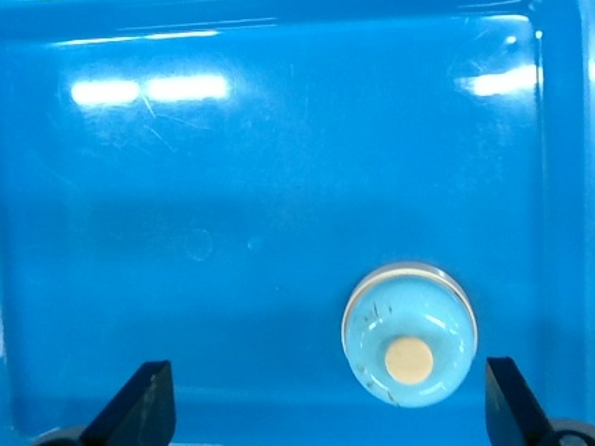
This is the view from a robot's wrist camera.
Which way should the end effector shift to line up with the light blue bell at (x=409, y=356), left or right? Right.
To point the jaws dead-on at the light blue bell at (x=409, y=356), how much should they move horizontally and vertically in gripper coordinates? Right 30 mm, down 21 mm.
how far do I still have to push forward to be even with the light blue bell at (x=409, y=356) 53 mm.
